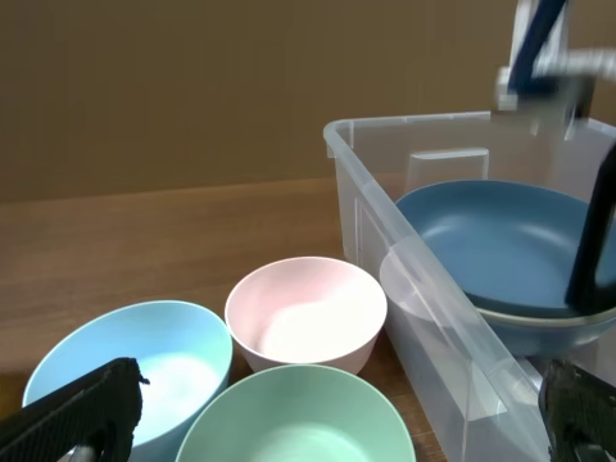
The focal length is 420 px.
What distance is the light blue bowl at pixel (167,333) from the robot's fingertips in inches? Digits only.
10.2
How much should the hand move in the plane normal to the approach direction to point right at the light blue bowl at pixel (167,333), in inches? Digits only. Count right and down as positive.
(-5.2, 5.3)
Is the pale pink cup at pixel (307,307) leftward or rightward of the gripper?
left
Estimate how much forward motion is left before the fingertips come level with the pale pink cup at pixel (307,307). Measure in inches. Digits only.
8.8
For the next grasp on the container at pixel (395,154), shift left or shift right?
right
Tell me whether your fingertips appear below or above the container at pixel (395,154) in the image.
below
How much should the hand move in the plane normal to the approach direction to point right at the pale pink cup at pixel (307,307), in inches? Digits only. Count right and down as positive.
(-1.2, 5.7)
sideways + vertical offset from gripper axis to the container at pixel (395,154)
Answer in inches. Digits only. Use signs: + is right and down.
(2.1, 1.8)
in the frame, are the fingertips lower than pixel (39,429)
no
